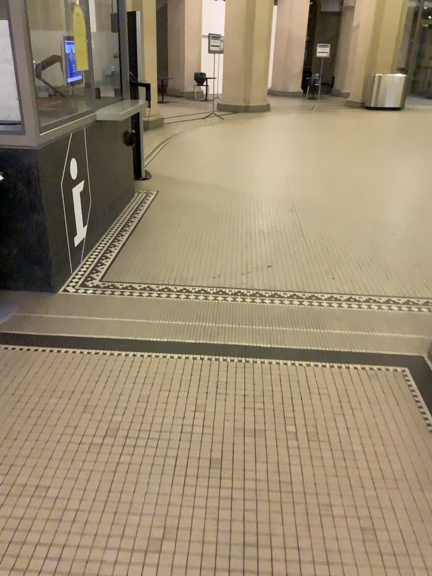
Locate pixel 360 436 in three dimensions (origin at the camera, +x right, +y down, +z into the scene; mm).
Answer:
(611, 653, 2016)

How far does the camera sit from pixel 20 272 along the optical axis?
308 centimetres

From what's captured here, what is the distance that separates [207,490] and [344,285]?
2.00 m

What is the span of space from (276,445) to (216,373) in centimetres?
55

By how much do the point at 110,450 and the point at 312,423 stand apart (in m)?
0.87

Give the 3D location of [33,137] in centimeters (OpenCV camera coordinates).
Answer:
(-103, -82, 270)

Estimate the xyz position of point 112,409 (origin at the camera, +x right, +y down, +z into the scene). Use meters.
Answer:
(-0.46, 0.57, 2.13)

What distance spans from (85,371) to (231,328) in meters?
0.86

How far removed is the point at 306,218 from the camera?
467 centimetres

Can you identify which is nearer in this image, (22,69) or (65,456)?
(65,456)

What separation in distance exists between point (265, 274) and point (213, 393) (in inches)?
55.2

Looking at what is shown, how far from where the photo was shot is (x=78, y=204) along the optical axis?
11.4 feet

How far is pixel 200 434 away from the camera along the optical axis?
2.01 meters

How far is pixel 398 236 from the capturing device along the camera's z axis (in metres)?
4.31

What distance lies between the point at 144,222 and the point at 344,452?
3.01 m

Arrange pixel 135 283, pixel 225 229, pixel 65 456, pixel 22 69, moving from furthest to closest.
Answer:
pixel 225 229 > pixel 135 283 > pixel 22 69 > pixel 65 456

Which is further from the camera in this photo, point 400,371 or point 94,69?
point 94,69

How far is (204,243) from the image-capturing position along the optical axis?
4.02 meters

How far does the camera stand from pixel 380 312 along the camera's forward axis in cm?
300

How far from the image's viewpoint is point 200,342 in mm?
2652

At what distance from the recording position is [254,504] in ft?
5.59

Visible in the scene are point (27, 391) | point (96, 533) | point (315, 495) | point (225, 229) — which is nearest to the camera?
point (96, 533)

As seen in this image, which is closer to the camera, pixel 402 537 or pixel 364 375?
pixel 402 537
